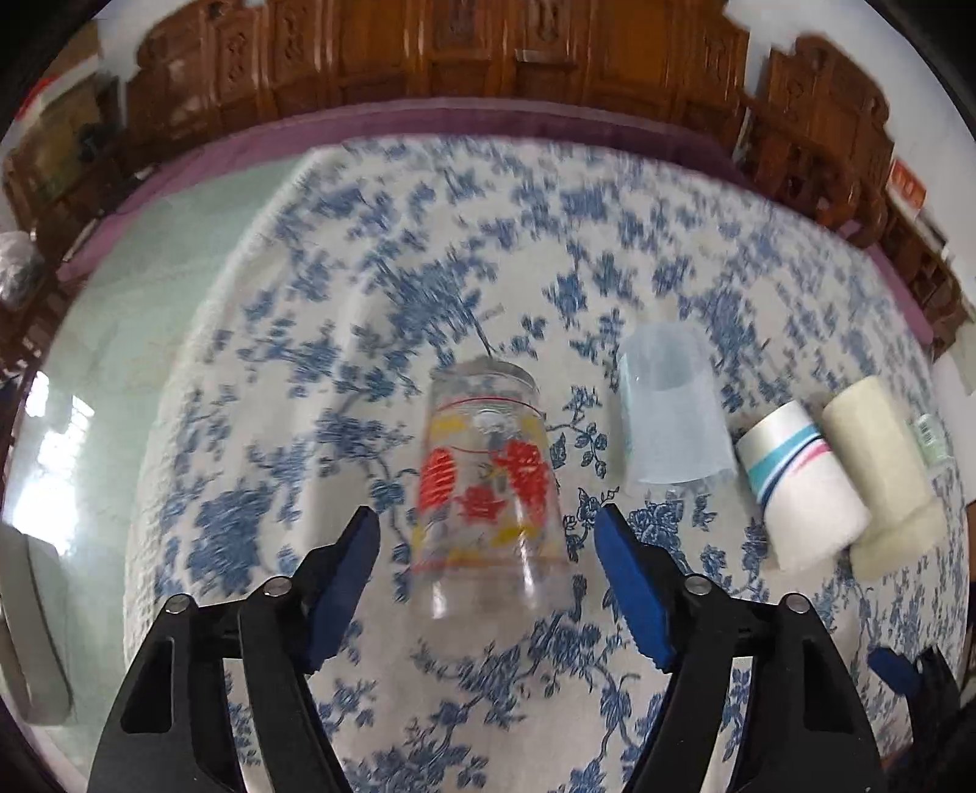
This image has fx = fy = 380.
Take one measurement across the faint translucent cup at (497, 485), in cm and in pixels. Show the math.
True size ≈ 5.3 cm
Opposite edges: (418, 491), (555, 482)
Apparent size = √((555 − 418)² + (491 − 482)²) = 137 px
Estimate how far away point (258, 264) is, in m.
0.263
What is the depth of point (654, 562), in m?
0.083
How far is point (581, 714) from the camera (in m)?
0.139
